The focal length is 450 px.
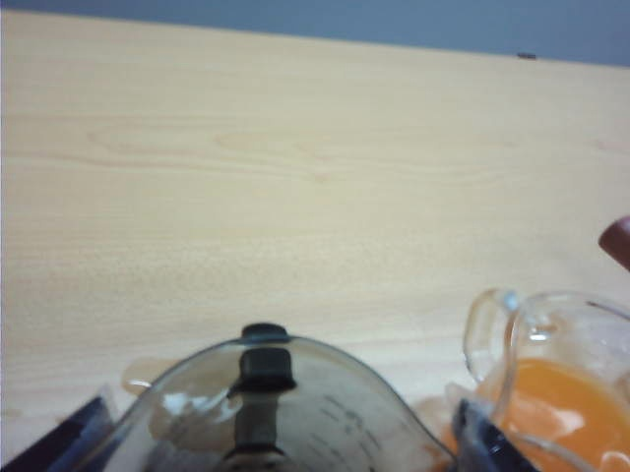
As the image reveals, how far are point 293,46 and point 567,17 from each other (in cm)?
31.8

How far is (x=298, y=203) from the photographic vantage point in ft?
0.748

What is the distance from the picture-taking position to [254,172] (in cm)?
24.1

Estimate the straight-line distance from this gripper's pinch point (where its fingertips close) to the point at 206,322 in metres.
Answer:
0.077

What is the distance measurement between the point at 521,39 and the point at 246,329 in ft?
1.576

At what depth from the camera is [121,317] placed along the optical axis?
15.9cm

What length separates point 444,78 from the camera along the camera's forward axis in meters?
0.413

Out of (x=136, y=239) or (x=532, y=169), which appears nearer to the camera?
(x=136, y=239)

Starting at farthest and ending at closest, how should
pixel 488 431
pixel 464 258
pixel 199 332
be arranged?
pixel 464 258 > pixel 199 332 > pixel 488 431

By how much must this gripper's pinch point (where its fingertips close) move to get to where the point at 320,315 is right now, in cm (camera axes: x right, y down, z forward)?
(0.8, -0.7, 8.1)

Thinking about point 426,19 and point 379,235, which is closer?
point 379,235

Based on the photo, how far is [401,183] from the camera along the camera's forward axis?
26.2 cm

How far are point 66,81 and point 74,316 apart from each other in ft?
0.612

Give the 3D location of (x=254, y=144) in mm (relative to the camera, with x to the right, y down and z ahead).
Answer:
(-41, -55, 263)

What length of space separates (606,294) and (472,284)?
0.073 m

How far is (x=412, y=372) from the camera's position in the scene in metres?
0.165

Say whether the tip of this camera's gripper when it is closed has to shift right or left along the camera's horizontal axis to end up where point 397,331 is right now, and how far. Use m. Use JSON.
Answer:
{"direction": "right", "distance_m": 0.039}

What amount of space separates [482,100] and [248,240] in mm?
281

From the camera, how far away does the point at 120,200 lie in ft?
0.671

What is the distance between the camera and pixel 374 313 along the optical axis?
0.600ft

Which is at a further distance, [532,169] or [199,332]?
[532,169]

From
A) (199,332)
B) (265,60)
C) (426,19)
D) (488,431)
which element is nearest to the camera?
(488,431)

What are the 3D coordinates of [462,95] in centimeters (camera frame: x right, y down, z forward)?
(12.0, -12.2, 38.6)

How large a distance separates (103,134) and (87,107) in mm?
31

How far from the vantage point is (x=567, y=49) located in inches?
20.56

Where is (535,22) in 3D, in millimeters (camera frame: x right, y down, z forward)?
(230, -233, 485)
